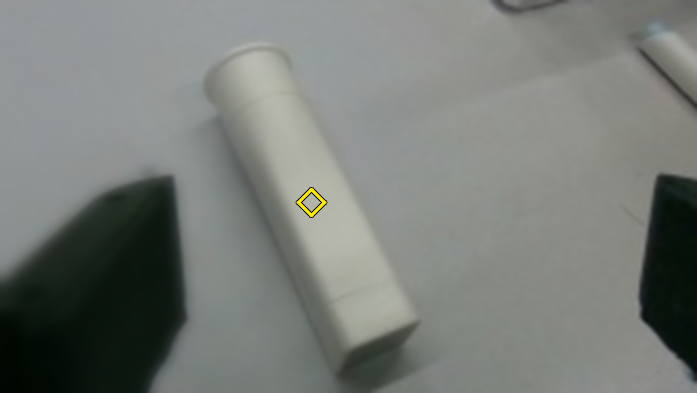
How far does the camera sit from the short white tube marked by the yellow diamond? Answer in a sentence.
The photo places the short white tube marked by the yellow diamond at a depth of 15 cm.
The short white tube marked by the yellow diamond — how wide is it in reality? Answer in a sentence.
The short white tube marked by the yellow diamond measures 2 cm across.
